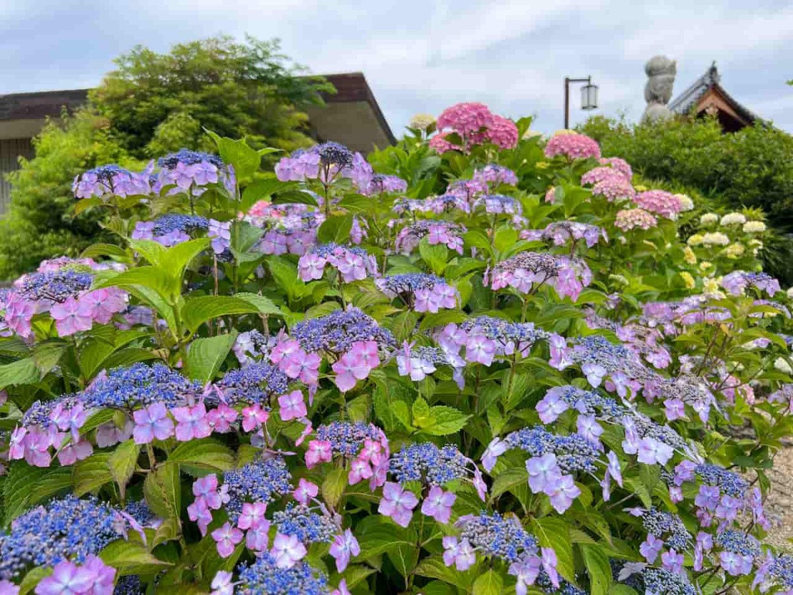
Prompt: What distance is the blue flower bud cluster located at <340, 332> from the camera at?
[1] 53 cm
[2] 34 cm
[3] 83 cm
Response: [3]

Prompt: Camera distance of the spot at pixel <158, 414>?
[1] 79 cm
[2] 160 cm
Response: [1]

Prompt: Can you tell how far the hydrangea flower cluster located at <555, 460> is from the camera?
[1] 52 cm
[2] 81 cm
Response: [2]

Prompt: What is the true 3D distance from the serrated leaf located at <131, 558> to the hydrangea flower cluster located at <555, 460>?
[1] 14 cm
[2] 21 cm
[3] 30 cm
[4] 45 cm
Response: [4]

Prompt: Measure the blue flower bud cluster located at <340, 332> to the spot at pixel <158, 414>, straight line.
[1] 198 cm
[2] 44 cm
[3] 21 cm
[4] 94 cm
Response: [3]

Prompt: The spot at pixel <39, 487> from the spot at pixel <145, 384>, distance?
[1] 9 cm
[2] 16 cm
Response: [2]

